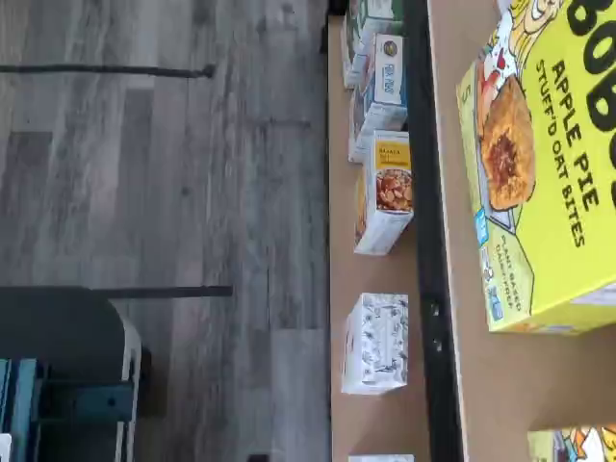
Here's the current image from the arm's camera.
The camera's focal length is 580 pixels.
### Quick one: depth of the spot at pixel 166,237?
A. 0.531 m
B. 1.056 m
B

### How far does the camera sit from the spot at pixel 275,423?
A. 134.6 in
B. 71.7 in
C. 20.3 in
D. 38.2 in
D

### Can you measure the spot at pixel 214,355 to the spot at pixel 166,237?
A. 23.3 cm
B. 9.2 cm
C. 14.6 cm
A

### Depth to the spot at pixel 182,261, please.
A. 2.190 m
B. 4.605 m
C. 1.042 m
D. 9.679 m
C

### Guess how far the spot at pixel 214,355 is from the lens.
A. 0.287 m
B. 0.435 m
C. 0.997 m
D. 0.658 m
C

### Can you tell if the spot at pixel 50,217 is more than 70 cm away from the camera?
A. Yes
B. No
A

